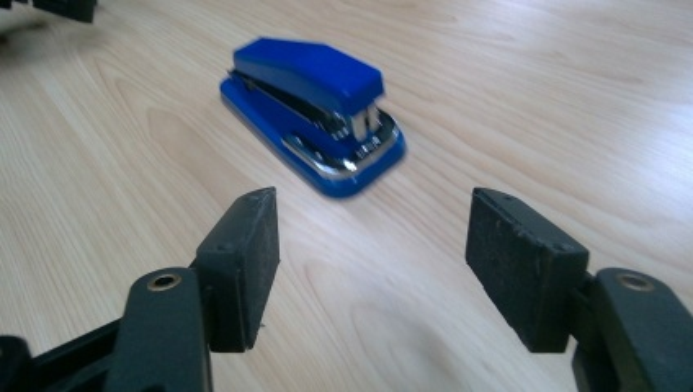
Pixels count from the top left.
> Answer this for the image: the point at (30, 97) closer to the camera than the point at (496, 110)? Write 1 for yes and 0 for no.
0
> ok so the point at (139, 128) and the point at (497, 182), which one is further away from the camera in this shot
point at (139, 128)
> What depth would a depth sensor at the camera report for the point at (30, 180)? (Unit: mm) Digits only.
223
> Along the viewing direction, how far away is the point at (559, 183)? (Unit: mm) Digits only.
176
